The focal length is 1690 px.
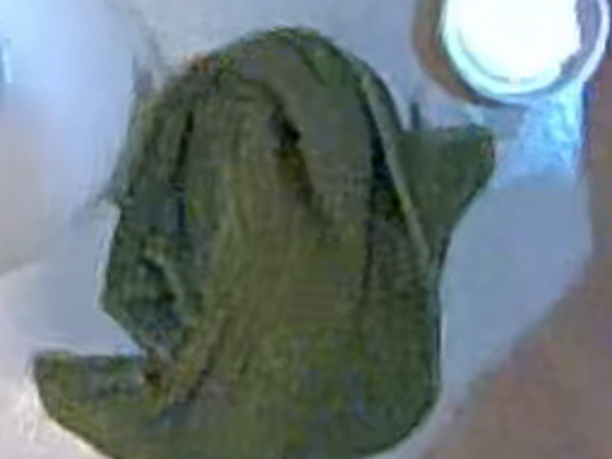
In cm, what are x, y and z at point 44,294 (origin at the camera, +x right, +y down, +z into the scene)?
(-8.1, 2.0, 51.9)

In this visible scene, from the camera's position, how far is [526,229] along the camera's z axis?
521 mm

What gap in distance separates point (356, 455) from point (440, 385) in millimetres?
34

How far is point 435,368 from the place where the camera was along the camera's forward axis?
0.525m

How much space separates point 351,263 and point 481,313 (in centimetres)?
4.5

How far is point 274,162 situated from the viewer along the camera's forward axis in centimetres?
50.2

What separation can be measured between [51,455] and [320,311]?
9.6 centimetres

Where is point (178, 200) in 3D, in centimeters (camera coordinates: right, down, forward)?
(-3.8, -0.9, 50.8)

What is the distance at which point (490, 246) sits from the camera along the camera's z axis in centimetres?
52.0

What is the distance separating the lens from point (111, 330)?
51.8 cm

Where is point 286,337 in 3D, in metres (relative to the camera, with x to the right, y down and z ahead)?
(-0.006, 0.032, 0.511)

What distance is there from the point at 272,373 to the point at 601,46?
13.8 cm

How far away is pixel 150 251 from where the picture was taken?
513 millimetres

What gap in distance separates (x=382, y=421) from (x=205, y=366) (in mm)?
57

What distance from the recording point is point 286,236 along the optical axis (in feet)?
1.658

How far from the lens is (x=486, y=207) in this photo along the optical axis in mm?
517

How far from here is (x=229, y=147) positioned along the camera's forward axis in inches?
19.78

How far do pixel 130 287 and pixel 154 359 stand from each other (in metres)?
0.023
